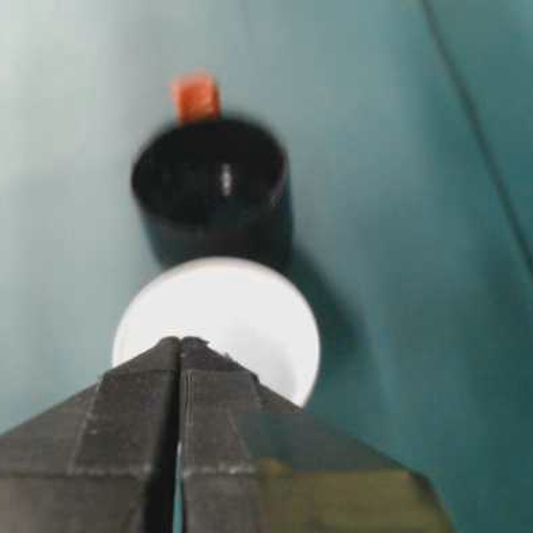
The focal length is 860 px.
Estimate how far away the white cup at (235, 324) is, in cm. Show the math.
Physical span ≈ 7.6 cm
Edge pixels: (132, 302), (318, 342)
Apparent span = √((318 - 132)² + (342 - 302)²) = 190 px
Distance from the camera = focal length · physical span / apparent span = 860 · 7.6 / 190 = 34.4 cm
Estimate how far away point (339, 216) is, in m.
0.43
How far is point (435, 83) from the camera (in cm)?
47.2
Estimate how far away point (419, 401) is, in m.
0.38
